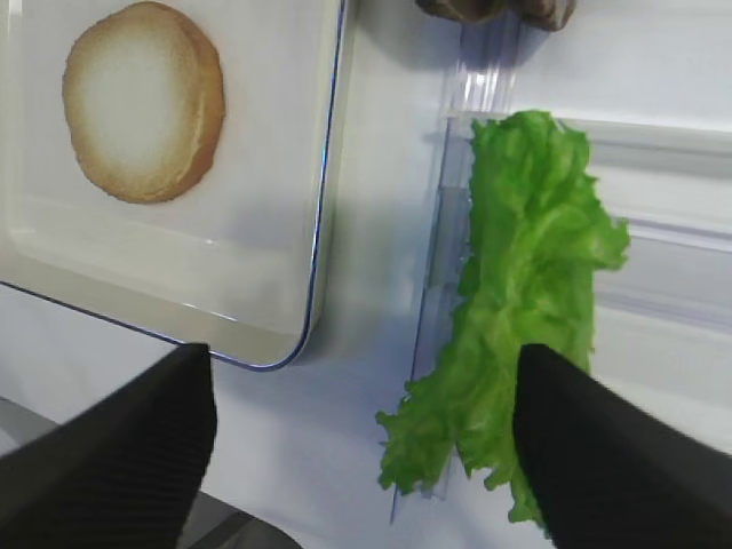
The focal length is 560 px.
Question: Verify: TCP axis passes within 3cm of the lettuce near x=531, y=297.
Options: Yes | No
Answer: No

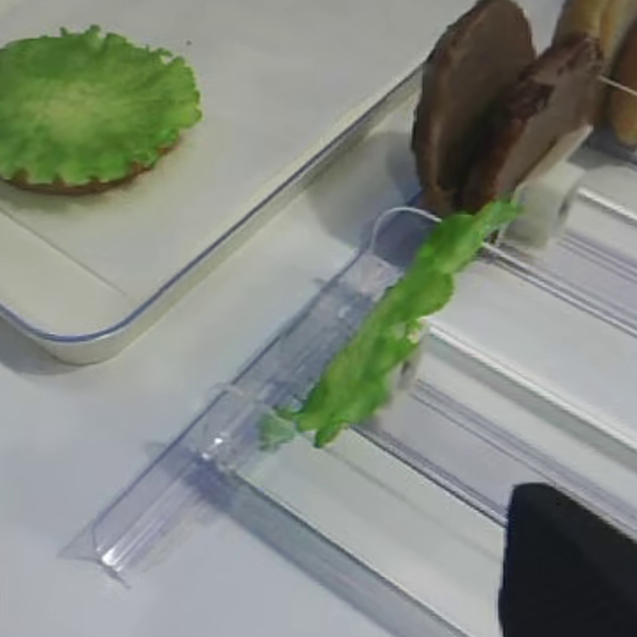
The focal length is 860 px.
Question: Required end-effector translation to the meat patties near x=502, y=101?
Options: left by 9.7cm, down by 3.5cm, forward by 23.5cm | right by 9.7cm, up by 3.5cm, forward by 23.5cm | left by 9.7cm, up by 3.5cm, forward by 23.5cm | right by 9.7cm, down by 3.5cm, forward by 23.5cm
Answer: right by 9.7cm, up by 3.5cm, forward by 23.5cm

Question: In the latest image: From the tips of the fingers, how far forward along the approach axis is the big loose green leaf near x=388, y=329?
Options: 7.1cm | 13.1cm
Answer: 13.1cm

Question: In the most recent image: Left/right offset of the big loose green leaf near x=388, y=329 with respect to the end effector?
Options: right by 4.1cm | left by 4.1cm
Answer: right by 4.1cm

